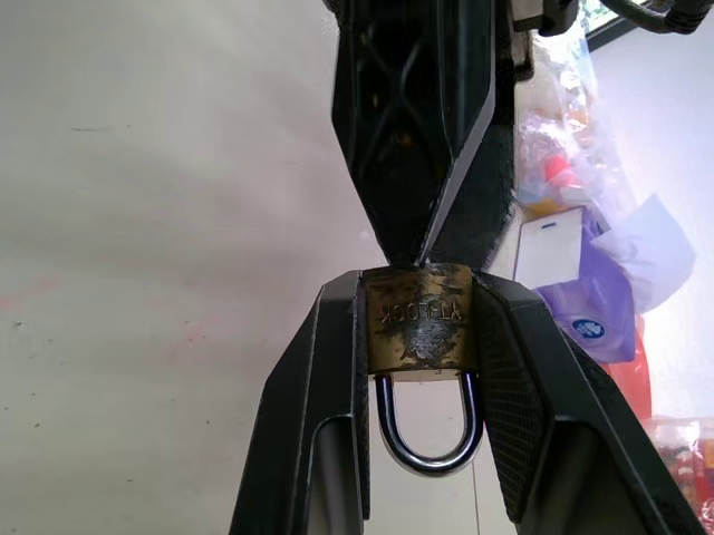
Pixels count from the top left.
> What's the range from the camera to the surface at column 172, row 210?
16.6 centimeters
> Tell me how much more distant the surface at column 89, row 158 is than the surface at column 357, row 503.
8.3 centimeters
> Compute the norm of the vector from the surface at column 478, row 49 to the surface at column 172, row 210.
12.8 centimeters
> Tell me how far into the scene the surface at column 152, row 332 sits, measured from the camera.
14.9 centimeters
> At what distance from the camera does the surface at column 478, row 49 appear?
7.6 centimeters
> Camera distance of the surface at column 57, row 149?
14.1 centimeters
